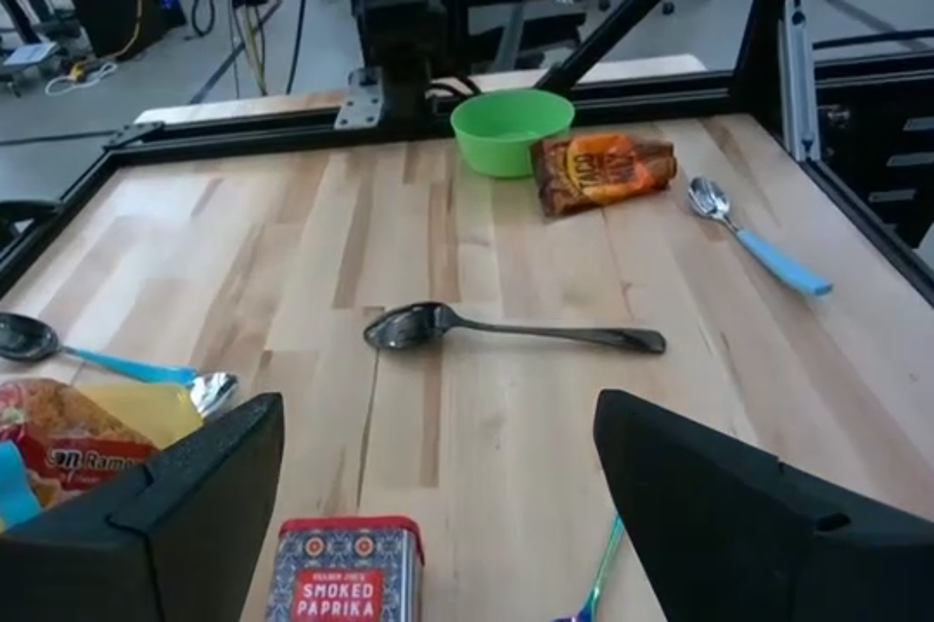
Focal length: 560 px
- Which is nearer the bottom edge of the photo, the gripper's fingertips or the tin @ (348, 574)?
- The tin @ (348, 574) is nearer the bottom of the photo than the gripper's fingertips.
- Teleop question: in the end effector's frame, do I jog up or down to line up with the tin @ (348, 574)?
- The gripper should go down.
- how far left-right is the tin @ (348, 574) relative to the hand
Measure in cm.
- Probably 2.7cm to the left.
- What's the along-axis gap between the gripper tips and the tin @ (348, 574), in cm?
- 8.6cm in the pointing direction.
